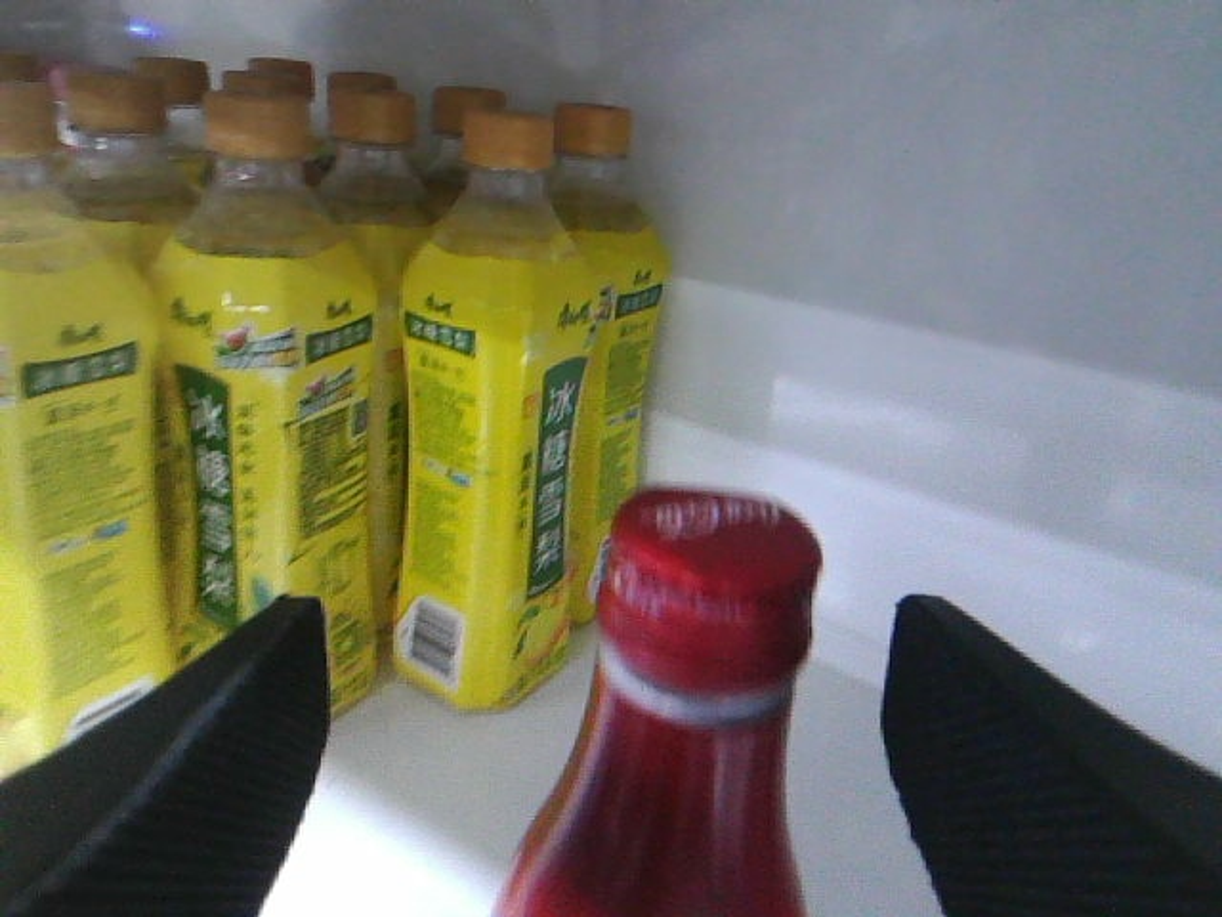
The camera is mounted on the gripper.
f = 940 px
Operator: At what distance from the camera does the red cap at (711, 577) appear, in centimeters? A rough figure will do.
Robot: ~11 cm
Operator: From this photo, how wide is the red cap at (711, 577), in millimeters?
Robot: ~26 mm
